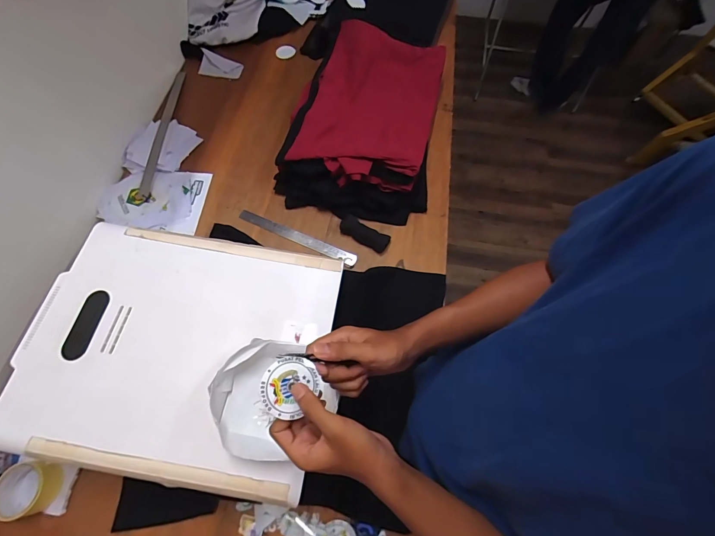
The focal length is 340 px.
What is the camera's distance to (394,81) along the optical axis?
989 mm

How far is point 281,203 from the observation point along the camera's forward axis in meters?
0.890

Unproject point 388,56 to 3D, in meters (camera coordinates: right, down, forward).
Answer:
(0.090, -0.611, 0.970)

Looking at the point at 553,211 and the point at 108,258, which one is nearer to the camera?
the point at 108,258

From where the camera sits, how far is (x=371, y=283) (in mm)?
744

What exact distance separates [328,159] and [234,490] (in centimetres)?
66.3

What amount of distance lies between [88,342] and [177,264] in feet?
0.626

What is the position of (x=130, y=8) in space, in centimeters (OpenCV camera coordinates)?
(-64.1, -73.2, 93.1)

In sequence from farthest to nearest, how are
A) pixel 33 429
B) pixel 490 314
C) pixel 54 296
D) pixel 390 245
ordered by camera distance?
pixel 390 245, pixel 54 296, pixel 33 429, pixel 490 314

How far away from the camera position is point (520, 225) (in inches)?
72.24

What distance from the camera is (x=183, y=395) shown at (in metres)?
0.552

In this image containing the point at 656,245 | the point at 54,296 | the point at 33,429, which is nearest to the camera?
the point at 656,245

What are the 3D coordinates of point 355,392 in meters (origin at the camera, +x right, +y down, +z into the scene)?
(-0.003, 0.153, 0.426)

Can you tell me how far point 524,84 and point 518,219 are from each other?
3.641 feet

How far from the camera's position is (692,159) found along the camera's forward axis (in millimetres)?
259

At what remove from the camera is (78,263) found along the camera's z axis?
63.2cm

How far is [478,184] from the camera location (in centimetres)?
191.0

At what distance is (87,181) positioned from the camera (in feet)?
3.072

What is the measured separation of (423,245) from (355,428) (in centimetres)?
57.6

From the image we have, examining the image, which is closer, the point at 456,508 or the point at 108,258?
the point at 456,508

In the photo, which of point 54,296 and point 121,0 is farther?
point 121,0

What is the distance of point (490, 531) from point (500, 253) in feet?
5.091

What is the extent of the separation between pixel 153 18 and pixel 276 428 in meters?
1.217
